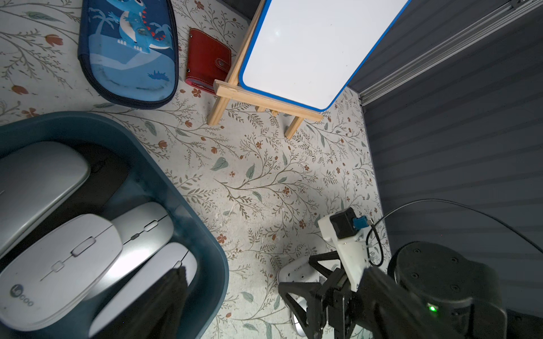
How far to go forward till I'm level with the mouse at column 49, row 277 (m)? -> 0.039 m.
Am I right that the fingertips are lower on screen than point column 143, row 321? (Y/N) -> N.
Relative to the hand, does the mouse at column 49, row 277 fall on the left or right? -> Left.
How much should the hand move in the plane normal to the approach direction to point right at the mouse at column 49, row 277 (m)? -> Left 0.182 m, then down 0.056 m.
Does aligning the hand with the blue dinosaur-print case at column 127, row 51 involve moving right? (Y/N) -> N.
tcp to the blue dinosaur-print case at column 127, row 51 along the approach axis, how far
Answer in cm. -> 22.7 cm.
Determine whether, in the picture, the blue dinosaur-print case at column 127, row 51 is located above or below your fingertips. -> Above.
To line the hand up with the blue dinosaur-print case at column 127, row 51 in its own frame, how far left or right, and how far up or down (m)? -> Left 0.189 m, then up 0.105 m.
